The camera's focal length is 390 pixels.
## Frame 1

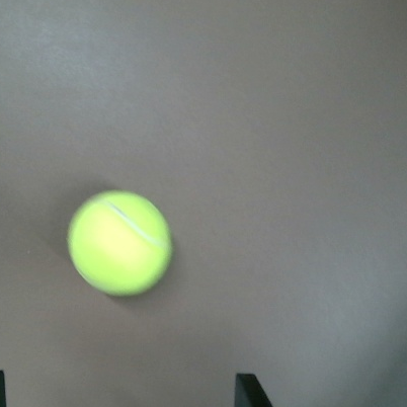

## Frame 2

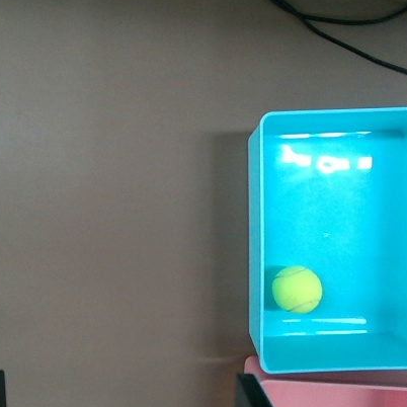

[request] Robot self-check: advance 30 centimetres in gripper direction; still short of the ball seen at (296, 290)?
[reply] yes
